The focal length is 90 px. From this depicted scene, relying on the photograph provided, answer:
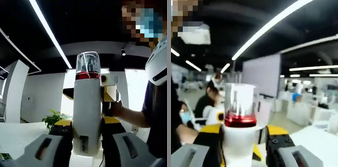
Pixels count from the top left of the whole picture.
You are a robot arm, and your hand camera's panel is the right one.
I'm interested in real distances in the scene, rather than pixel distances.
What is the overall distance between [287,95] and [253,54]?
240.2cm

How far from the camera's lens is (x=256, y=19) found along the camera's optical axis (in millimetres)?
1815

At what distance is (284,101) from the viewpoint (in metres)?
3.55

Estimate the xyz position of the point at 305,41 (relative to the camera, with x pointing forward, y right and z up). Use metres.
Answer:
(2.482, 1.787, 1.446)

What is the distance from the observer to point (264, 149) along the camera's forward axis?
1.900ft

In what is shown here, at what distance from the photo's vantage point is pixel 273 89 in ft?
2.21

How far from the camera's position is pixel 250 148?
0.09m

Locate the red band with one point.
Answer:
[240,120]

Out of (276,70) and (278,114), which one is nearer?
(276,70)

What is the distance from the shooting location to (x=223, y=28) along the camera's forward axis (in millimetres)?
2114

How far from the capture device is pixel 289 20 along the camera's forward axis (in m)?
1.75

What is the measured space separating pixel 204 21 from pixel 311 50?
3758mm

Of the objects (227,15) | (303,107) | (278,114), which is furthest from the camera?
(278,114)

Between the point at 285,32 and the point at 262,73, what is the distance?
7.451 ft

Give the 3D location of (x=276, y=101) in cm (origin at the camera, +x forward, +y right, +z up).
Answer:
(371.7, 95.1, -78.8)

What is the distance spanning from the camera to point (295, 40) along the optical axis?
2.59 meters

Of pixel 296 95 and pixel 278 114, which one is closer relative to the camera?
pixel 296 95

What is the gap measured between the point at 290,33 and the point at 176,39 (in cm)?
403.5

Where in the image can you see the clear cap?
(240, 98)
